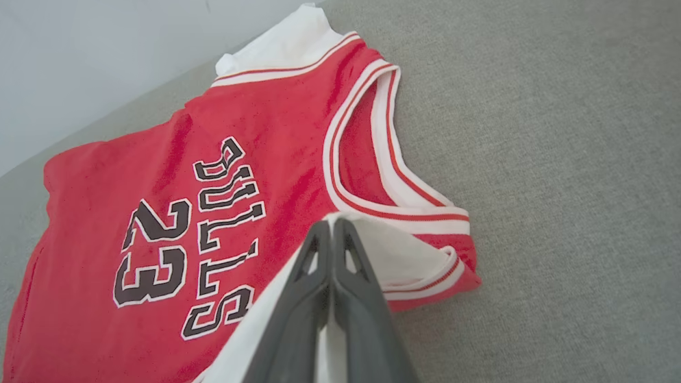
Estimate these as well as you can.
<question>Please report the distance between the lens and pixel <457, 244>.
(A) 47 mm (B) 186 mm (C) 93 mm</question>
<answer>(B)</answer>
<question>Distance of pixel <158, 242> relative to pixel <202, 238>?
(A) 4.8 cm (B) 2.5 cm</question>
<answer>(A)</answer>
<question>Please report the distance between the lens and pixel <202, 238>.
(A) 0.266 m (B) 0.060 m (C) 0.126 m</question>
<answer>(A)</answer>
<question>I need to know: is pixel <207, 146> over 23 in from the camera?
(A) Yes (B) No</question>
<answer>(B)</answer>
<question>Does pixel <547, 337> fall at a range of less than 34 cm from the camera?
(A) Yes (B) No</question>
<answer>(A)</answer>
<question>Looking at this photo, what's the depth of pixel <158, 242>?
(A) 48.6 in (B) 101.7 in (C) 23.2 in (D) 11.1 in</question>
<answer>(D)</answer>
